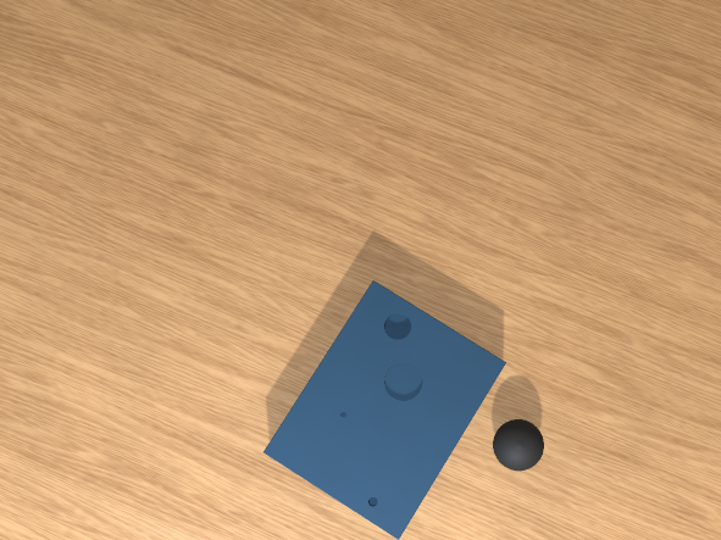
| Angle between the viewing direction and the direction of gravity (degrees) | 10 |
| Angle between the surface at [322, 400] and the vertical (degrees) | 90 |
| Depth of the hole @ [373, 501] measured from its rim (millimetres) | 10 |
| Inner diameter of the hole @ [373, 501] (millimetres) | 7 |
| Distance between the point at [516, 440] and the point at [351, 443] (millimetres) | 135 |
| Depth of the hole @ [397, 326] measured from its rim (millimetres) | 13 |
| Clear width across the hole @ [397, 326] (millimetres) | 23 |
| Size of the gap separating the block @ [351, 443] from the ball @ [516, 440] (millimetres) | 23 |
